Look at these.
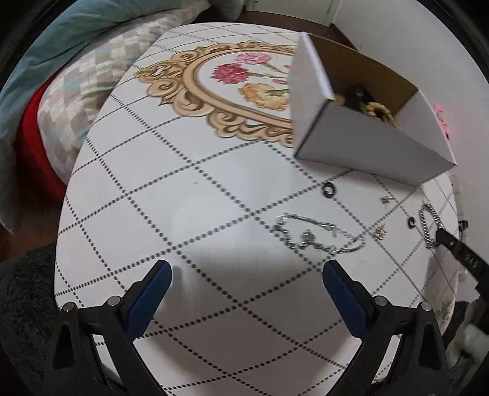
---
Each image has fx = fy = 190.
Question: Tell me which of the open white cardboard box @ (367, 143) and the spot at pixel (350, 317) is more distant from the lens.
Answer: the open white cardboard box @ (367, 143)

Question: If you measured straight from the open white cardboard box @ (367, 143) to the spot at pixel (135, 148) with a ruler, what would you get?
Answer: 19.8 cm

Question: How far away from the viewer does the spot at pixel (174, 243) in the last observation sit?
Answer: 12.8 cm

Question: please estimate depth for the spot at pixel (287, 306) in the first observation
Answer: 12.3 cm

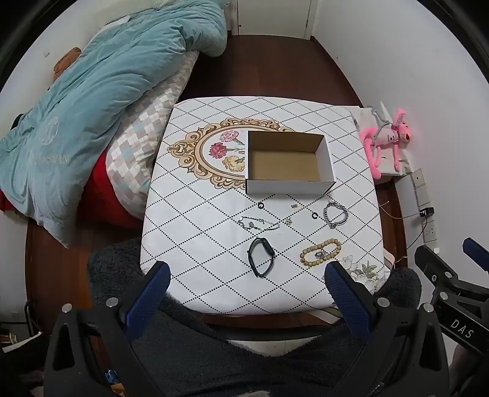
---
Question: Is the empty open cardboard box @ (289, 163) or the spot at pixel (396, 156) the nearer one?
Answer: the empty open cardboard box @ (289, 163)

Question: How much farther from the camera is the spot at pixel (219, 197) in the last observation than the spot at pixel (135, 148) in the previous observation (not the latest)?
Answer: 25.4 cm

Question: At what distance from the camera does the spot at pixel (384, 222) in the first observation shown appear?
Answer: 14.7 cm

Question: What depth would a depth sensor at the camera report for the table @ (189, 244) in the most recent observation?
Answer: 36.8 cm

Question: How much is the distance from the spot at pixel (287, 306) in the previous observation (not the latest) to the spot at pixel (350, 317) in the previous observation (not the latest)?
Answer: 6.1 cm

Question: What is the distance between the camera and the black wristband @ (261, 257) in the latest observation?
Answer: 36.1 cm

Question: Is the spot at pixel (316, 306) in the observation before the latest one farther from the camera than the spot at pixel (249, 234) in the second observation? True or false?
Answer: false

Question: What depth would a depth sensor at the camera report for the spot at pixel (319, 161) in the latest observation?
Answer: 41.8 cm

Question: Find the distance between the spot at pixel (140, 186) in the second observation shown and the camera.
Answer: 42.6 cm

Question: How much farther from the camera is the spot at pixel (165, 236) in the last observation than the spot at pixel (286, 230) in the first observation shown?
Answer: 23.4 cm

